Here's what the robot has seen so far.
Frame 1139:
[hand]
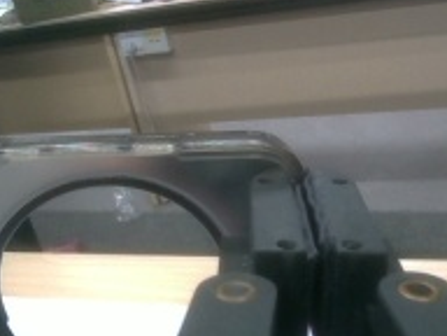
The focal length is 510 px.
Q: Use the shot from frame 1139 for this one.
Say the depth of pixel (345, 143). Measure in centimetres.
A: 218cm
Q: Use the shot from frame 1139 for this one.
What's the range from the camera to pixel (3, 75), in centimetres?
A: 193cm
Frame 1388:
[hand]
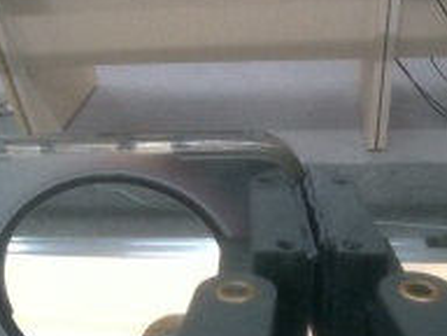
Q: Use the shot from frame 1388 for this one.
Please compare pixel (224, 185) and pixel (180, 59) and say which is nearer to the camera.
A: pixel (224, 185)
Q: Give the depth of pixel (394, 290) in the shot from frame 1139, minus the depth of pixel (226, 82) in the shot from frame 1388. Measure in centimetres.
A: -213cm
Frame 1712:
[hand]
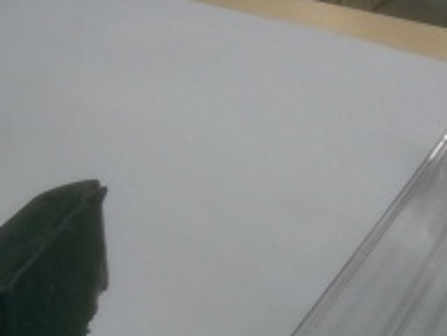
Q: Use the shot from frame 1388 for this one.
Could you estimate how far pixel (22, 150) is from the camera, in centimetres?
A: 13cm
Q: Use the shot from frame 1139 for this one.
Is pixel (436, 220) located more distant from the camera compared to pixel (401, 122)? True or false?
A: false
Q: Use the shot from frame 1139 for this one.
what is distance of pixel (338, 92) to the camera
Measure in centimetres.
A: 162cm
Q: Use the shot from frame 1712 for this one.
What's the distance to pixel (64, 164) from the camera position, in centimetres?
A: 33cm
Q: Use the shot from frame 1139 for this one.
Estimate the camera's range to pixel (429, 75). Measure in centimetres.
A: 150cm
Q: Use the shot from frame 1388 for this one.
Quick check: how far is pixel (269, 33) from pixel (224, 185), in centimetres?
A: 146cm
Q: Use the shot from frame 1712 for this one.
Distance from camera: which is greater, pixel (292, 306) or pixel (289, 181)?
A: pixel (289, 181)
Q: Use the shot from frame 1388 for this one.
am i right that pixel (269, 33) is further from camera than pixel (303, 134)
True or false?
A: false
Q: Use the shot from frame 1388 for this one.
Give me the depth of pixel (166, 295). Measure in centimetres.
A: 41cm
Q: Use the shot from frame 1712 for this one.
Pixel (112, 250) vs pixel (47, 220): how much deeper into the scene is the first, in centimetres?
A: 19cm
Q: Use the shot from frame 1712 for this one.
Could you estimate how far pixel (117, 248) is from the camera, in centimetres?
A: 27cm
